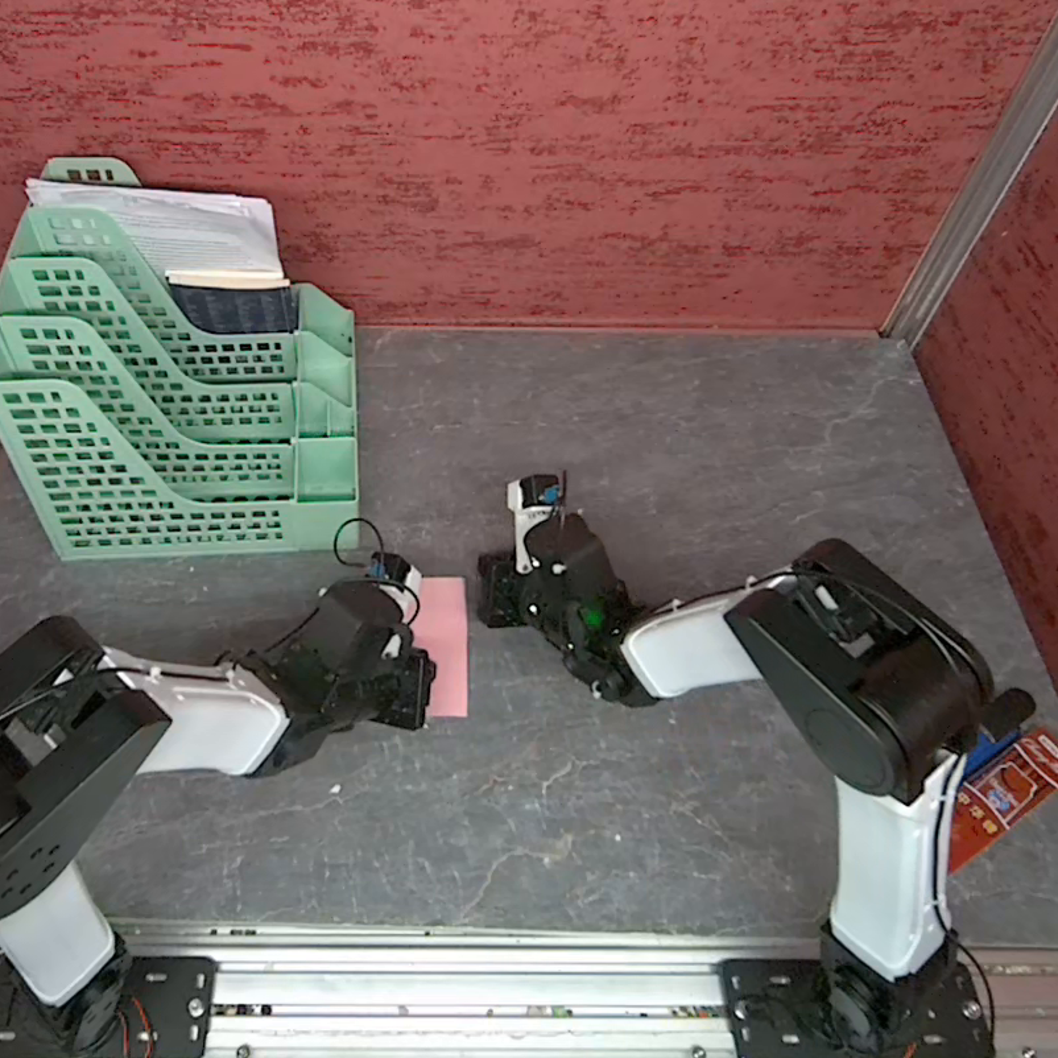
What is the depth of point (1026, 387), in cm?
104.2
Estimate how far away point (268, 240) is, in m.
0.987
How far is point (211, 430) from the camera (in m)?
1.115
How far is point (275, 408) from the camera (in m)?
1.085
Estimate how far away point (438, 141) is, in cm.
104.8
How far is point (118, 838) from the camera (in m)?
0.840
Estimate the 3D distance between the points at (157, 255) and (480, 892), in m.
0.690
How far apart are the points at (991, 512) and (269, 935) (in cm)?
89.5
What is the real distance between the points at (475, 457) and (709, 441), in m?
0.280
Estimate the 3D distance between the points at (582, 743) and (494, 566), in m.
0.186
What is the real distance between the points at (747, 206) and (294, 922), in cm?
89.2
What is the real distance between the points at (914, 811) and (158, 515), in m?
0.702
